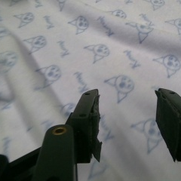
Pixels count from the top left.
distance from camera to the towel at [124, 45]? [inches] 7.5
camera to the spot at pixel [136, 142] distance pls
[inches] 5.5
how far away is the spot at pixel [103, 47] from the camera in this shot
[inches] 7.7
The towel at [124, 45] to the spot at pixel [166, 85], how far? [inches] 2.7
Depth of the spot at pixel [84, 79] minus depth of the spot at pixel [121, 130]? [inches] 1.3
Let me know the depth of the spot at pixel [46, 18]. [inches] 9.2
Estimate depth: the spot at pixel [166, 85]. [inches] 6.4
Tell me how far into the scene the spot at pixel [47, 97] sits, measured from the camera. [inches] 7.0
